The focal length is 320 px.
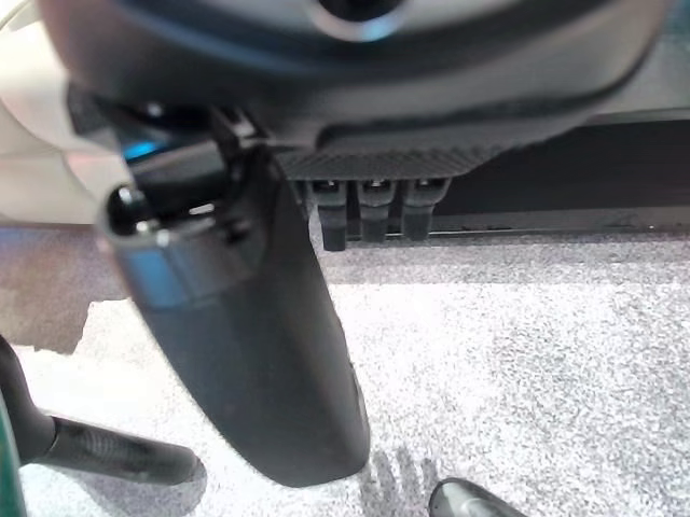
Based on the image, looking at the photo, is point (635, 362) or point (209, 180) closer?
point (209, 180)

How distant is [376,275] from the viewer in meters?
0.519

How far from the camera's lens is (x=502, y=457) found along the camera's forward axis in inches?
14.23

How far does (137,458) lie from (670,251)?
702mm

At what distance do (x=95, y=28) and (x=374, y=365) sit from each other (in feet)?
1.433

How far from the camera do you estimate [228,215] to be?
0.182 feet

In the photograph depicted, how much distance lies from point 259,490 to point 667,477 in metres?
0.437

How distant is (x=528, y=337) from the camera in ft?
1.386

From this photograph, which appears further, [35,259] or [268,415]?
[35,259]

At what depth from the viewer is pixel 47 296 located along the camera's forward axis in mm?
647

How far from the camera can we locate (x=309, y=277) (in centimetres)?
7.4

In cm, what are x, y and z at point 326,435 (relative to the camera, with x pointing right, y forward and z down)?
(-0.4, 8.6, 4.4)

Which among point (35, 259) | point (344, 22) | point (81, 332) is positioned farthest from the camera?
point (35, 259)

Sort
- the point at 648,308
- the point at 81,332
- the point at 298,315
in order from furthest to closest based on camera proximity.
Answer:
the point at 81,332 → the point at 648,308 → the point at 298,315

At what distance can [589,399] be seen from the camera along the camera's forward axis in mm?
374

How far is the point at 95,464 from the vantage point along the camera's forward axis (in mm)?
307

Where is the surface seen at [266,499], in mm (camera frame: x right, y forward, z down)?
(-86, 378, 265)

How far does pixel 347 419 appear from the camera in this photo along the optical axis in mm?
91

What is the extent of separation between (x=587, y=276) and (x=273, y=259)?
52.2 centimetres

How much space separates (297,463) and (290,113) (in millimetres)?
84

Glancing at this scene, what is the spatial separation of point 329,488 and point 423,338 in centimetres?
21.3

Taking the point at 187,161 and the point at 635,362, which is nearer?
the point at 187,161

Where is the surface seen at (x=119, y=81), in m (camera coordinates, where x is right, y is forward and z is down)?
(-0.033, 0.048, -0.028)
